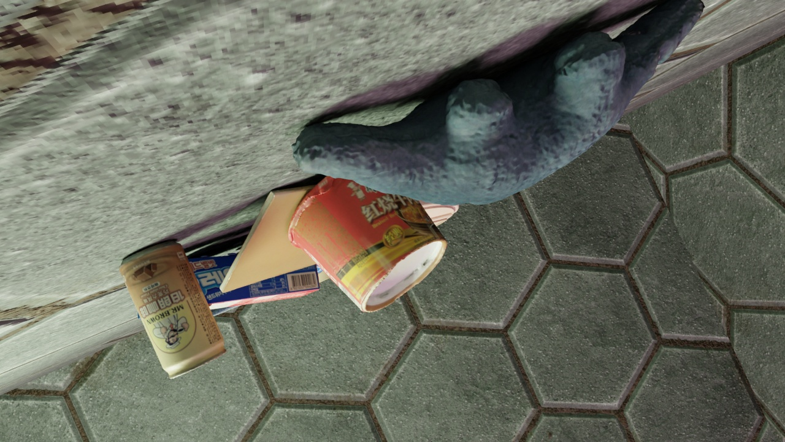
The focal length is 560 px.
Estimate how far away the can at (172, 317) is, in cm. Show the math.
Edges: (145, 247), (199, 366)
Real size ≈ 12.1 cm
Size in the image = √((199 - 145)² + (366 - 247)²) = 131 px
Distance = focal length × real size / size in the image = 560 × 12.1 / 131 = 51.7 cm
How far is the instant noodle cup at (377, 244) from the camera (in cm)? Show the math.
Edges: (318, 183), (420, 281)
Real size ≈ 14.4 cm
Size in the image = √((420 - 318)² + (281 - 183)²) = 141 px
Distance = focal length × real size / size in the image = 560 × 14.4 / 141 = 57.2 cm
